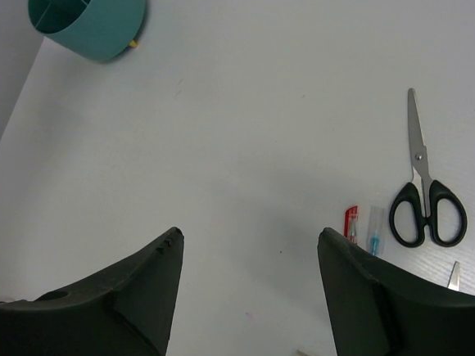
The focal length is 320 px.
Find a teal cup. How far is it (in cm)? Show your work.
Pixel: (95, 21)
Endpoints: (33, 24), (141, 24)
Span in pixels = 141 - 33 = 108 px
Physical span ~ 14.6 cm
Depth = focal length * physical span / span in pixels = 320 * 14.6 / 108 = 43.3 cm
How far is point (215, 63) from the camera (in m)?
0.424
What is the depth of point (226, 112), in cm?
40.6
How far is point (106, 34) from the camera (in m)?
0.439
